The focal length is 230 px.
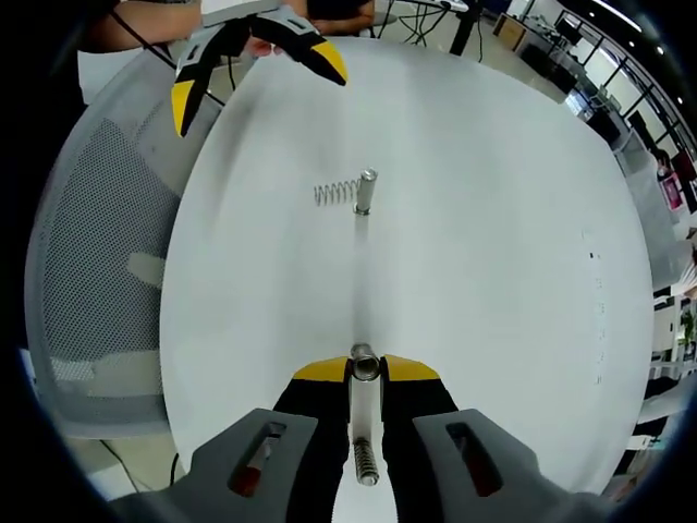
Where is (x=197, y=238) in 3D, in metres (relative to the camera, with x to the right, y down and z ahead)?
(-0.164, -0.019, 0.192)

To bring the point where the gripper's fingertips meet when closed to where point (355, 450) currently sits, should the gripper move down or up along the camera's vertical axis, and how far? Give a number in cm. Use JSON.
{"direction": "down", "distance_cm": 10.1}

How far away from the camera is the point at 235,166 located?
8.56 inches

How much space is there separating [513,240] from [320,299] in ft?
0.707

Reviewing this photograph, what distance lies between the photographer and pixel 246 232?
0.198 m

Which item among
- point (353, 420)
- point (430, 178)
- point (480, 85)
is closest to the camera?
point (353, 420)

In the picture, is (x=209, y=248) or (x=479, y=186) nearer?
(x=209, y=248)

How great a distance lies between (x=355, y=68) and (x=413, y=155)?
21.5 centimetres

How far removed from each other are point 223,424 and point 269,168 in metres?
0.263

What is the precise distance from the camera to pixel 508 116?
29.4 cm

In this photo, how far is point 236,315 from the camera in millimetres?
177

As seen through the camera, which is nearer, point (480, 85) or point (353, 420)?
point (353, 420)

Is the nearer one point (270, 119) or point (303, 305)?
point (303, 305)

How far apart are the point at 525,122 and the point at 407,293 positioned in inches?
16.18

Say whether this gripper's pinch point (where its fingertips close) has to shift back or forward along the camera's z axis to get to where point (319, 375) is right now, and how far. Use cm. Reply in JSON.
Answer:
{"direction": "back", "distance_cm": 3.8}

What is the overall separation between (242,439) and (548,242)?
1.111 ft

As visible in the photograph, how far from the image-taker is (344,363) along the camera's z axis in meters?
0.104

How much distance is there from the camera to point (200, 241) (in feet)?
0.628

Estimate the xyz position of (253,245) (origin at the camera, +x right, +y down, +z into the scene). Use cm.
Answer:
(-9.7, -1.0, 19.5)

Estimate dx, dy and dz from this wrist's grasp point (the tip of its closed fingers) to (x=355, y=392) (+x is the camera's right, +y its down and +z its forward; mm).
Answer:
(-7, 50, 42)

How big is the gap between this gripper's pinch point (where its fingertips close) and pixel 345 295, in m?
0.072

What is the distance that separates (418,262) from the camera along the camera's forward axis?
0.203m

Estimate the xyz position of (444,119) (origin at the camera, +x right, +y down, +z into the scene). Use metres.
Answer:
(0.118, -0.191, 0.264)

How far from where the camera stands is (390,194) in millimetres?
220

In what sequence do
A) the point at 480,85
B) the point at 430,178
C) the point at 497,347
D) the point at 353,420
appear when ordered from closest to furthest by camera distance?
the point at 353,420 → the point at 497,347 → the point at 430,178 → the point at 480,85

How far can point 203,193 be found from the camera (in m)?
0.206

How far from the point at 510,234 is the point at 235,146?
13.23 inches
